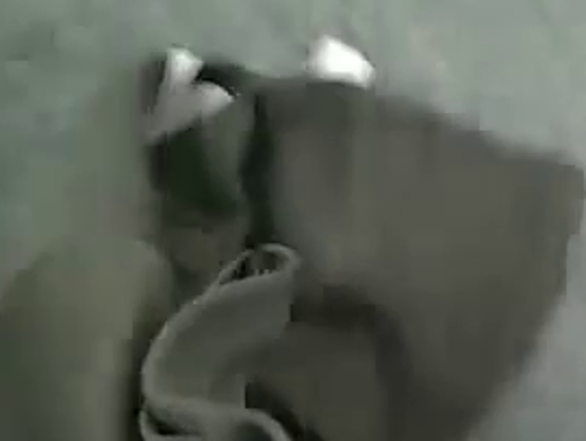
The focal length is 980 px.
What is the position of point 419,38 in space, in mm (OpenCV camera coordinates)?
(43, -61, 345)

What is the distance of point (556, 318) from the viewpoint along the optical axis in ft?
1.132

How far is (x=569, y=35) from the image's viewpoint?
1.185 ft

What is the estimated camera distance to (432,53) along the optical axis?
0.346 meters

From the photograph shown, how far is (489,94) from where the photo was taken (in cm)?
35.0

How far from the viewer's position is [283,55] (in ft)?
1.079

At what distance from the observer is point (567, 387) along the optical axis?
13.54 inches

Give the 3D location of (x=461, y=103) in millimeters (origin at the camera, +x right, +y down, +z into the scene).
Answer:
(57, -40, 346)

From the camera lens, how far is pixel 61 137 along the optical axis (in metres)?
0.298

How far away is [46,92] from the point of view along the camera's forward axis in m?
0.301

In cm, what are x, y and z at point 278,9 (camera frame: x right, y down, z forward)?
(-0.5, -6.8, 33.2)

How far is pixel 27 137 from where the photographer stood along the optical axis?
296mm
